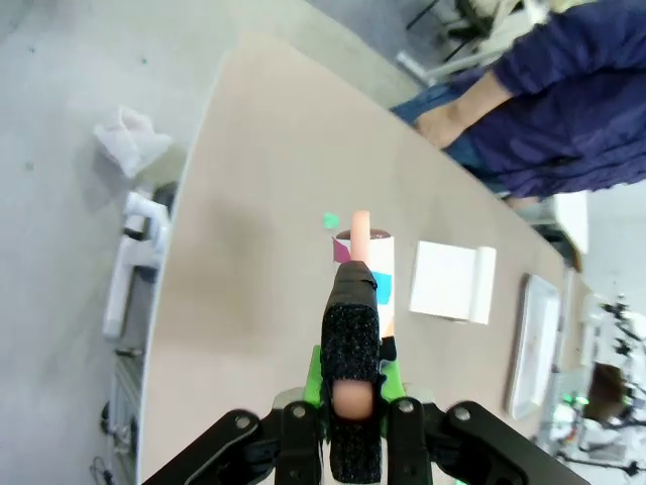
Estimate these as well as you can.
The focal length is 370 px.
- Verify: the spot at 122,260 has smaller depth from the camera than the spot at 311,249.
(1) Yes
(2) No
- 2
- How far back from the lens is the spot at 413,74?
(1) 7.840 metres
(2) 3.989 metres
(3) 15.412 metres
(4) 2.029 metres
- 4
- What's the z-distance of the spot at 464,272 from the camera?
(1) 1.793 metres
(2) 0.494 metres
(3) 3.415 metres
(4) 0.941 metres
- 2
